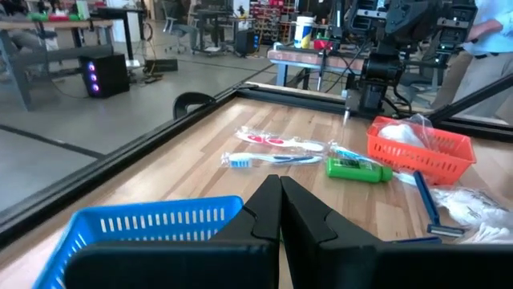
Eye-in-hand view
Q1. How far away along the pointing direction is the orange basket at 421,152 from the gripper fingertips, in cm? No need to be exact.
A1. About 29 centimetres along the axis.

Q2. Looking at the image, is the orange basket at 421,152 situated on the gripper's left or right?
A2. That's right.

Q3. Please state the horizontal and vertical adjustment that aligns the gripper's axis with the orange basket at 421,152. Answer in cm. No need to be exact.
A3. Move 25 centimetres right and 9 centimetres down.

